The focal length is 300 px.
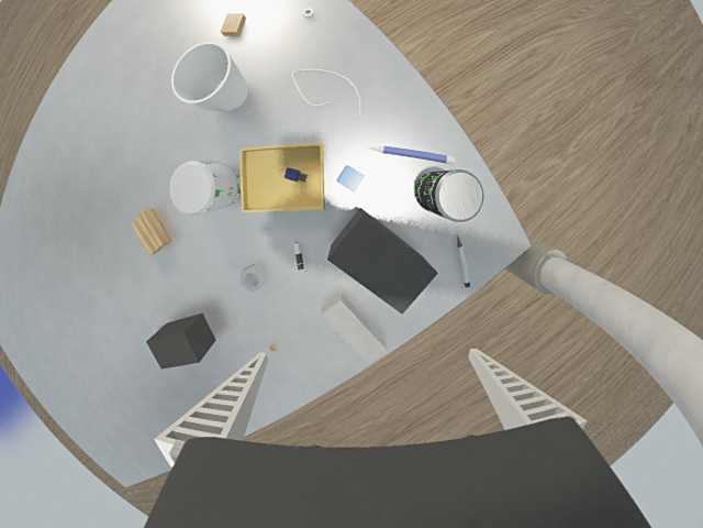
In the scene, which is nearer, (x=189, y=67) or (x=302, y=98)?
(x=189, y=67)

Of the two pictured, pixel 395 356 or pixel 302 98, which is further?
pixel 395 356

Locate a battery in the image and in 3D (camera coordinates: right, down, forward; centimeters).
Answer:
(299,255), at (-8.4, -1.3, 47.1)

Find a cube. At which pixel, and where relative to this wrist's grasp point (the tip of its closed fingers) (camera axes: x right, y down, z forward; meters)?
(350, 178), offset (-0.009, -0.165, 0.298)

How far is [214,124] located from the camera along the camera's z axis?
41.8 centimetres

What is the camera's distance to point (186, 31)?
1.188 feet

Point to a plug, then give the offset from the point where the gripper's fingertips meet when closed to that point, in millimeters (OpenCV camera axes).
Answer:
[294,175], offset (-96, -177, 315)

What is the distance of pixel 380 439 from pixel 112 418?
149.2cm

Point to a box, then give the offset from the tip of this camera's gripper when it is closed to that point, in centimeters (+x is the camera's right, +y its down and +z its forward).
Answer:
(381,261), offset (3.2, -4.4, 26.7)

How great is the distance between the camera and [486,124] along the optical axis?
1129mm

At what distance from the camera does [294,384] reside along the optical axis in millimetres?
554

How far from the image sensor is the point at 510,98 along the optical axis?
42.84 inches

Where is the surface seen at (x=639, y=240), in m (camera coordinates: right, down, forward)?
(1.895, -0.155, 1.274)

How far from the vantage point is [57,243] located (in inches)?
18.33

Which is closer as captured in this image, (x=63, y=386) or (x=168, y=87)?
(x=168, y=87)

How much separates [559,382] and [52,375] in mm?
2657

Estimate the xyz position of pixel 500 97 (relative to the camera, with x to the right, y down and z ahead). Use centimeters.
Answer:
(68.5, -76.6, 108.9)

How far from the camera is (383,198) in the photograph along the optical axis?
0.46 m

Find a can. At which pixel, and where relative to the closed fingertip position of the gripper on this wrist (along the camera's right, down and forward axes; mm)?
(450, 194), offset (112, -125, 216)

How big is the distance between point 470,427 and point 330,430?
90.6cm

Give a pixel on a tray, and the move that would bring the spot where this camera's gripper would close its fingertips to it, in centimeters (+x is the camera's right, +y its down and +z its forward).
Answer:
[271,180], offset (-13.5, -17.2, 32.4)

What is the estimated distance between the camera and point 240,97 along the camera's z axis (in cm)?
38.2

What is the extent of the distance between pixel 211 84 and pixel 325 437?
182.9cm
